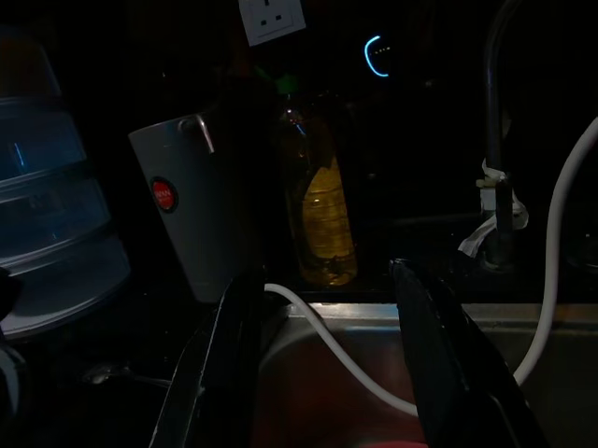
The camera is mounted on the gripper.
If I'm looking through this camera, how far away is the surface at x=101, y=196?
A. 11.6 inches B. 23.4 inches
B. 23.4 inches
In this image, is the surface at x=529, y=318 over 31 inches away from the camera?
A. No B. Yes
A. No
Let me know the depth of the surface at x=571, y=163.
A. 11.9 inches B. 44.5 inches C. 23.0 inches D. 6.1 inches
A. 11.9 inches
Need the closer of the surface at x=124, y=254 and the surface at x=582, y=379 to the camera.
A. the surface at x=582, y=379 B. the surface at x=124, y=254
A. the surface at x=582, y=379
